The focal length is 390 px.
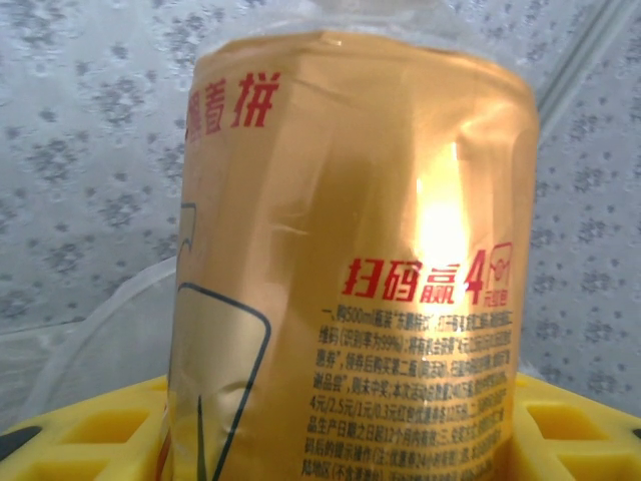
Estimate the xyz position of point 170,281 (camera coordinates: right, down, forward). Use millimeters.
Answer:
(-97, 25, 245)

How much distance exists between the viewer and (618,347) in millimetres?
635

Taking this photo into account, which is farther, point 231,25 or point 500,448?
point 231,25

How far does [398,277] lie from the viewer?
54mm

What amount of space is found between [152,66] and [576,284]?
0.720 m

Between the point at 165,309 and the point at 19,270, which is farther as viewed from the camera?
the point at 19,270

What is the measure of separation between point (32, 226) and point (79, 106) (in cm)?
14.5

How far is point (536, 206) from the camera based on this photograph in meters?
0.728

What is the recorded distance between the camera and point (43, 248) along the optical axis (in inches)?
16.92

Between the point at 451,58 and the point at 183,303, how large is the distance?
0.184 ft

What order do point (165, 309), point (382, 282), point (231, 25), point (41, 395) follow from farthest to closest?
point (231, 25), point (165, 309), point (41, 395), point (382, 282)

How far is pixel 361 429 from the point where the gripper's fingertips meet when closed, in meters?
0.040

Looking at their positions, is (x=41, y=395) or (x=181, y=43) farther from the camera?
(x=181, y=43)

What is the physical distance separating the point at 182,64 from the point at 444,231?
393 millimetres

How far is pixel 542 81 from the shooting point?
660mm

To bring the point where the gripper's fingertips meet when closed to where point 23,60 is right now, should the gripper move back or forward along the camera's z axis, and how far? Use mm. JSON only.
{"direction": "forward", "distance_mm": 224}

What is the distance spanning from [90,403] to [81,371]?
144 millimetres

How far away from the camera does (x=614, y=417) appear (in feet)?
0.216

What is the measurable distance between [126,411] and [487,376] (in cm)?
6.2

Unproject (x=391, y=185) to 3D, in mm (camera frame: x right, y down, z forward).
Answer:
(9, -8, 55)

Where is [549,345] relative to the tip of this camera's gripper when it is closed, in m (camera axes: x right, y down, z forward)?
(0.419, 0.160, 0.639)

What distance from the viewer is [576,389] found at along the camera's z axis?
696mm

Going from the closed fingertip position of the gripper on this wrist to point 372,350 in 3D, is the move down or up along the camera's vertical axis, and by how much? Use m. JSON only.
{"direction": "up", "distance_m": 0.020}

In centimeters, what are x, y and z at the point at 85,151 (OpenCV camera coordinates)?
(-23.7, -8.8, 38.5)

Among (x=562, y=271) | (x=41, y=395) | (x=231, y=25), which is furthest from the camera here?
(x=562, y=271)

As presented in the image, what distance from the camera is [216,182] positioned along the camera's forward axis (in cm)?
6.0

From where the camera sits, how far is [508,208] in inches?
2.43
